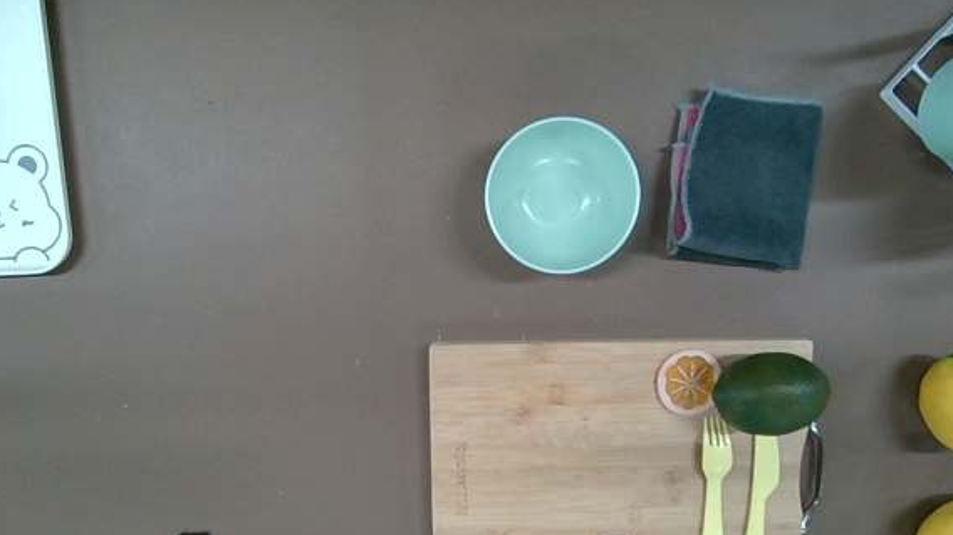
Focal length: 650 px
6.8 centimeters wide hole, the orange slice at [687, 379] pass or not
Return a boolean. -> true
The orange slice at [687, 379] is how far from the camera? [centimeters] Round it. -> 55 centimeters
